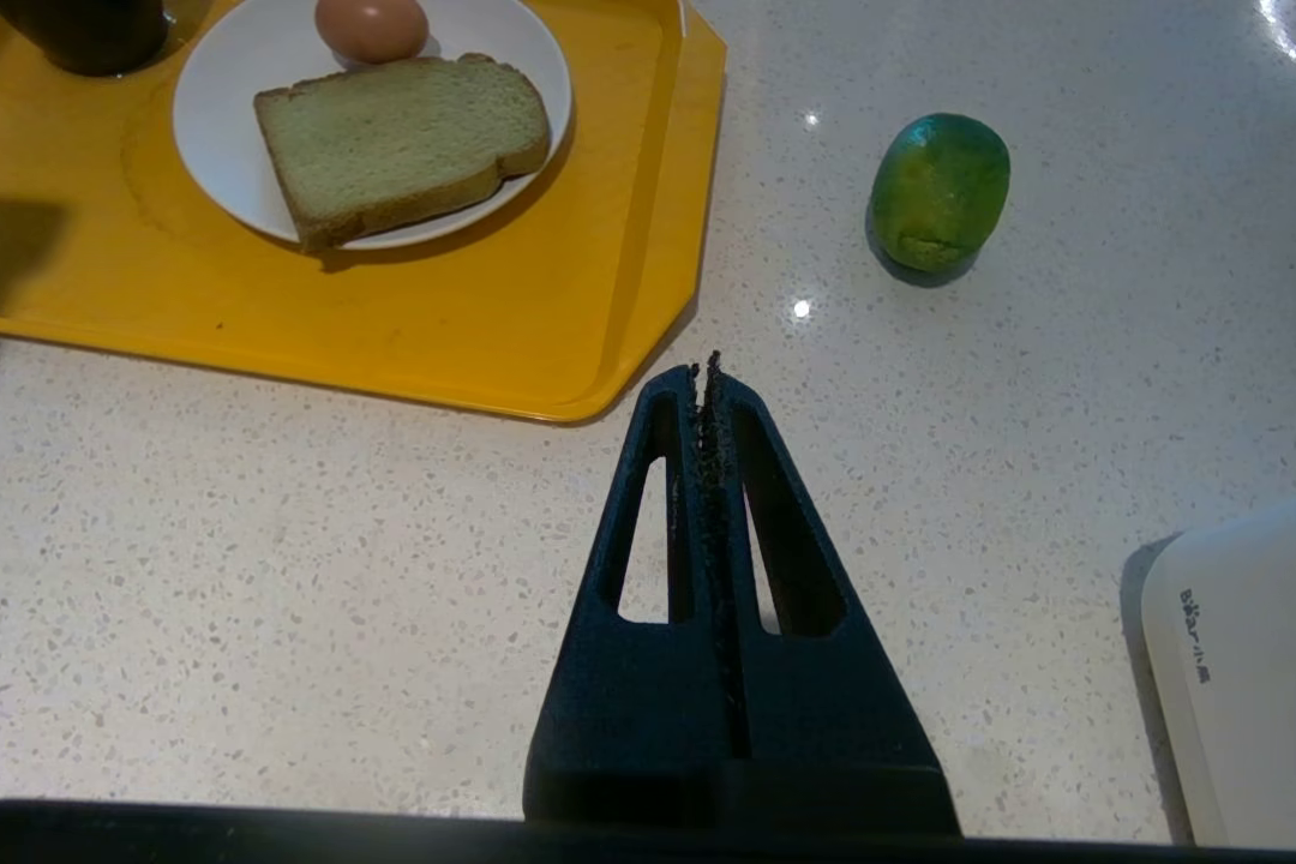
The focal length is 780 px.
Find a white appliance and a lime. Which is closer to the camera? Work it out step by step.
White appliance: at (1281, 673), depth ≈ 23.7 cm
Lime: at (940, 190), depth ≈ 33.3 cm
Depths: 23.7 < 33.3
Closer: white appliance
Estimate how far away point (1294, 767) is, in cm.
23.2
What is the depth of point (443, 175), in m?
0.35
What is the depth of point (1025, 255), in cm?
38.9
